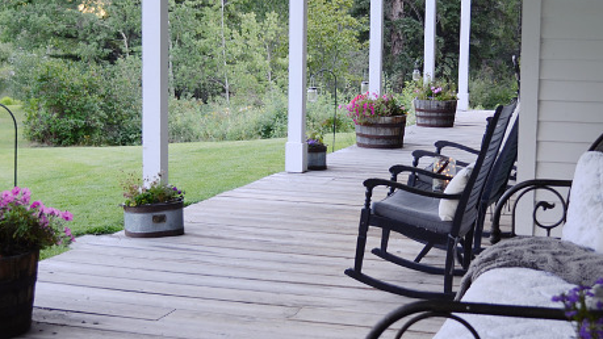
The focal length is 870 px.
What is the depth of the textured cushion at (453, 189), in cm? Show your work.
Endpoints: (464, 167), (442, 221)
Actual size ≈ 30.5 cm
Apparent size = √((464 − 442)² + (221 − 167)²) = 58 px
Distance = focal length × actual size / apparent size = 870 × 30.5 / 58 = 457.5 cm
